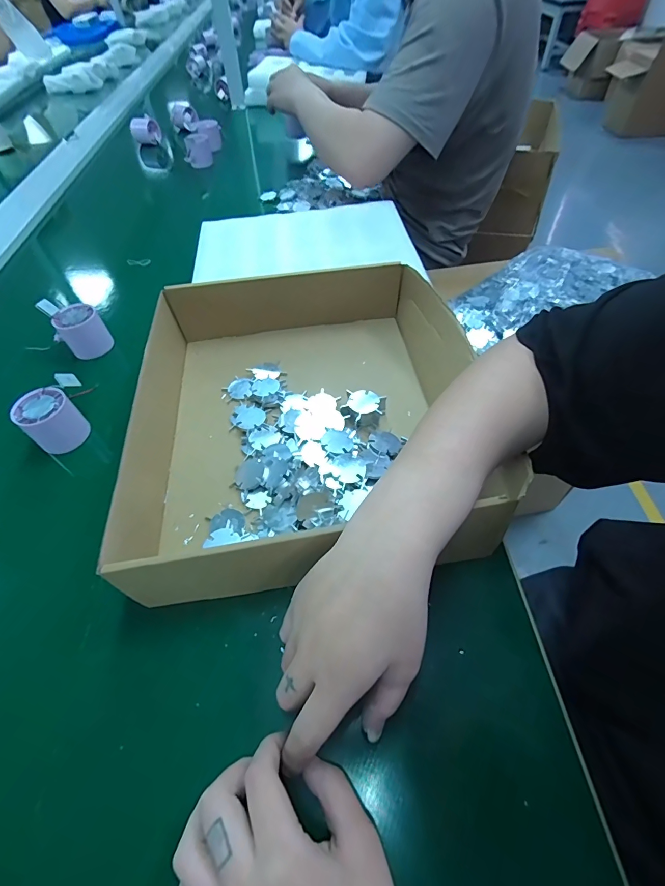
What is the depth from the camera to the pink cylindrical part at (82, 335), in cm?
53.3
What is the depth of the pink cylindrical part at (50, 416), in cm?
43.7
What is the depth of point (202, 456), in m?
0.365
